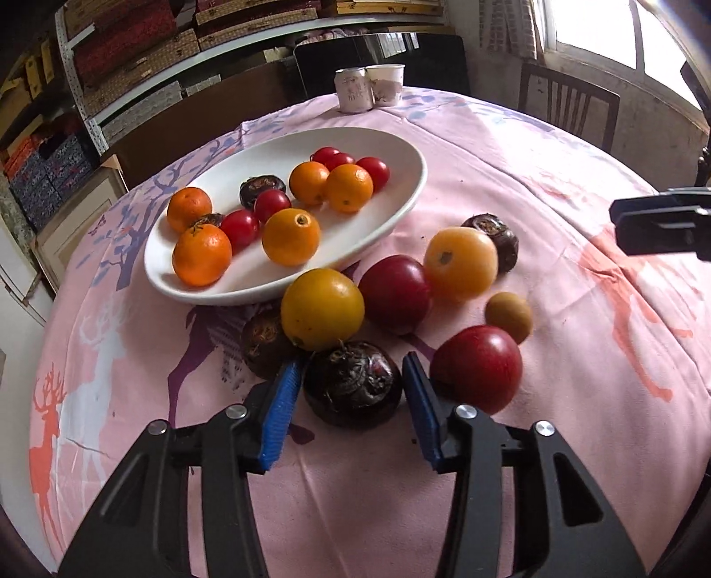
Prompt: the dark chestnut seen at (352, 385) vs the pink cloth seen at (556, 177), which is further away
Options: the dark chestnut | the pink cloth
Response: the pink cloth

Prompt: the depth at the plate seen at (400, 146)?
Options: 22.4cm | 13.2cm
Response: 22.4cm

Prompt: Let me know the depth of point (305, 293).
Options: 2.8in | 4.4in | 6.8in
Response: 4.4in

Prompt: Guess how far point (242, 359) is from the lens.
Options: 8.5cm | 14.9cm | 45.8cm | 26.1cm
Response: 14.9cm

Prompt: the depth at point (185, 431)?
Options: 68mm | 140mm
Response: 68mm

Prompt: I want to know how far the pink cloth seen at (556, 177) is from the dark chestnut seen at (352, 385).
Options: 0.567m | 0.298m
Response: 0.298m

